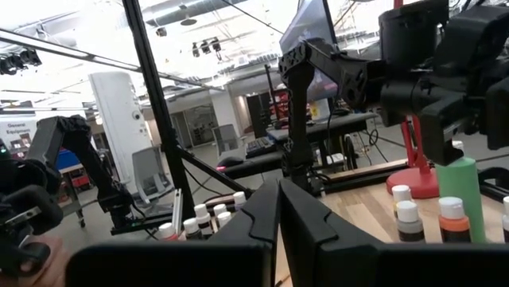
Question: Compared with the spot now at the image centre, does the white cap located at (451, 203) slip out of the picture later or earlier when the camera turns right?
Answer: Later

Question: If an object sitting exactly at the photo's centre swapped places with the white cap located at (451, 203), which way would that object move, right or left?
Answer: Right

